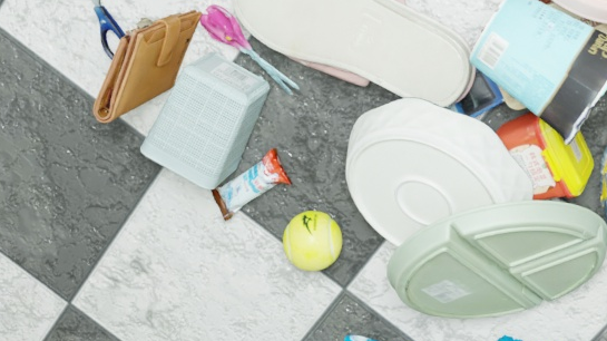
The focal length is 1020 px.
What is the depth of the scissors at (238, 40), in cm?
108.8
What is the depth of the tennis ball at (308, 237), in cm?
112.2
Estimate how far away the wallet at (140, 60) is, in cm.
105.6
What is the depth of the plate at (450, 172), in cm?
104.4
